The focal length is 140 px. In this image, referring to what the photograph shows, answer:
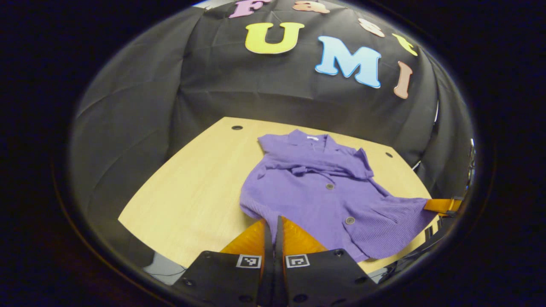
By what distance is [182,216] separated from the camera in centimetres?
24.0

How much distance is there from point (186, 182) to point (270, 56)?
0.797 metres

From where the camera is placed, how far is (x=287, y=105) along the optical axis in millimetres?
726

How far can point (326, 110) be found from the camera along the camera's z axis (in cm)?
69.3

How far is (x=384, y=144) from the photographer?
680 mm

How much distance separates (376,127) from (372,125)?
0.102 ft

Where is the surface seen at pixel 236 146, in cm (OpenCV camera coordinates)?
(-14.4, -4.8, 52.5)

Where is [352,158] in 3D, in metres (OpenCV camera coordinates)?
(0.305, 0.007, 0.453)

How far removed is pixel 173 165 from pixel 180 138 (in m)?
0.795

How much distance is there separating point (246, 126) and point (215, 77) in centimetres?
46.4

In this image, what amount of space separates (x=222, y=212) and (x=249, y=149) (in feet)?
0.984

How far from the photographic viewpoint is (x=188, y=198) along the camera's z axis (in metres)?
0.288

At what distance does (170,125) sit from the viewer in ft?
2.699

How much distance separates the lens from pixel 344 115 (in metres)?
0.679

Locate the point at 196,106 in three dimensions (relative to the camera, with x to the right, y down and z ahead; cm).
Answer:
(-57.0, -42.6, 83.9)

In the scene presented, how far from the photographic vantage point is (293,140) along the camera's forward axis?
58.1 cm

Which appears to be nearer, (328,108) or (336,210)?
(336,210)

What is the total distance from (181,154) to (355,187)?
62.7 centimetres

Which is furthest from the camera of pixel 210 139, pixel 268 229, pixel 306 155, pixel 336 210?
pixel 210 139

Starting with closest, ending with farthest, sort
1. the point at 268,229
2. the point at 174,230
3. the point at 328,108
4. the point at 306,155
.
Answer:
the point at 268,229 → the point at 174,230 → the point at 306,155 → the point at 328,108

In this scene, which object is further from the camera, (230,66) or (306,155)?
(230,66)

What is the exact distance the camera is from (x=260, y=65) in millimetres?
608

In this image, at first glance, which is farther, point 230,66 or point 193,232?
point 230,66
